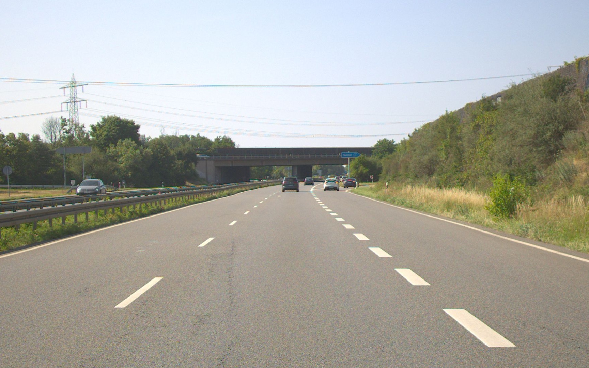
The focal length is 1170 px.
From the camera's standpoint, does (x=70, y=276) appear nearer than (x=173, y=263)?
Yes

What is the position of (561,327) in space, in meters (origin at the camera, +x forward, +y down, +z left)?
(12.03, 1.47, -2.76)

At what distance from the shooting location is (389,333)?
11.5m

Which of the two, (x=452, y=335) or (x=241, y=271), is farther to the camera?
(x=241, y=271)

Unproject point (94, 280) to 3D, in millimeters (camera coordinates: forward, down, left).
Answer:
(17461, 1436, 2995)

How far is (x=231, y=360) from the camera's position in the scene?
32.0ft

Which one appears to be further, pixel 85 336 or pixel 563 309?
pixel 563 309

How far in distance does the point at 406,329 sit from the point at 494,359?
2.09m

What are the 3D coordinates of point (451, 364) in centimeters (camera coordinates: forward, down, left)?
(953, 146, -129)

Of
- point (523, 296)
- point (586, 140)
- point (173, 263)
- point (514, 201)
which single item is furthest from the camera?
point (586, 140)

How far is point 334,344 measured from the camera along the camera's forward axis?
10629 mm

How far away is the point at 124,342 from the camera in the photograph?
10759mm

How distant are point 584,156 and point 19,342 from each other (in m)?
38.1

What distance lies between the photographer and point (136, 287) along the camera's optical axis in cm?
1623

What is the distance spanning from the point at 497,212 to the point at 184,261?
751 inches

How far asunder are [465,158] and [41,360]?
63558 millimetres

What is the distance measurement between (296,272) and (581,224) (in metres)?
11.5

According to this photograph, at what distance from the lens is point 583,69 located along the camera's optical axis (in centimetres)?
6119

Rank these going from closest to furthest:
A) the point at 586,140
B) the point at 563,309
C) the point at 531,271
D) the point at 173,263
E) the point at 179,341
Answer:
1. the point at 179,341
2. the point at 563,309
3. the point at 531,271
4. the point at 173,263
5. the point at 586,140

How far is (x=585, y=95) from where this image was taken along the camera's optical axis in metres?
50.3

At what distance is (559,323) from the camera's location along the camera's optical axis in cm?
1238

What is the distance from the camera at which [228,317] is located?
12.8m

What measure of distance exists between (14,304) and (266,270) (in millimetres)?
5831
